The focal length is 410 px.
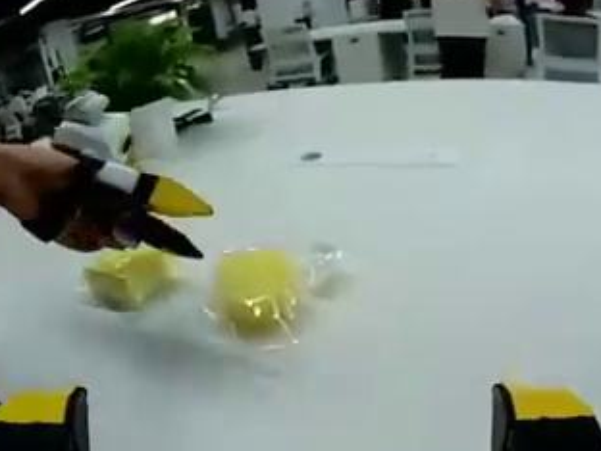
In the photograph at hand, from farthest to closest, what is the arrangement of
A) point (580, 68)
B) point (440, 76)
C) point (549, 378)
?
point (440, 76) > point (580, 68) > point (549, 378)

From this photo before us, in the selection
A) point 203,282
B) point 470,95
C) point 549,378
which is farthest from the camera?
point 470,95

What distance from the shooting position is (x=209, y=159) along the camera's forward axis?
2.678 feet

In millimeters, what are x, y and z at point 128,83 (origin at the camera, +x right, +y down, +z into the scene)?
(-377, -309, 799)

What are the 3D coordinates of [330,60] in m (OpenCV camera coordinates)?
(0.262, -1.408, 3.289)

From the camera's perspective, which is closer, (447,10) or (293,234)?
(293,234)

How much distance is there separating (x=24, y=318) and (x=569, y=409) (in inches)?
22.02

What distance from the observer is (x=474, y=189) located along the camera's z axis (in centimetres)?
50.8

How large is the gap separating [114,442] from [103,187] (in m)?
0.218

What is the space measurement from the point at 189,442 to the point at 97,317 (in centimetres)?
22.3

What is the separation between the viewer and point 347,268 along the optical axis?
42.0cm

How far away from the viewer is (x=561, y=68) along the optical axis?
197.9cm

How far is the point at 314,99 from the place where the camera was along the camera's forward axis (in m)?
1.086

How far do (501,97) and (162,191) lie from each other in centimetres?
83.1

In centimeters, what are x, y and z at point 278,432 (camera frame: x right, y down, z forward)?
(-1.5, 14.9, 26.6)

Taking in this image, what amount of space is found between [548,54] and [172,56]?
87.94 inches

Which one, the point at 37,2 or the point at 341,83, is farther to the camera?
the point at 37,2

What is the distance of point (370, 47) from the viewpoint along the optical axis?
2943 millimetres

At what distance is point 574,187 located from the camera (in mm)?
457

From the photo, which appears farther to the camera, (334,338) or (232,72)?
(232,72)

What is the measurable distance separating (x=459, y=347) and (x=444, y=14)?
103.82 inches

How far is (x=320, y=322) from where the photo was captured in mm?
358

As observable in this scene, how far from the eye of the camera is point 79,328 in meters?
0.402
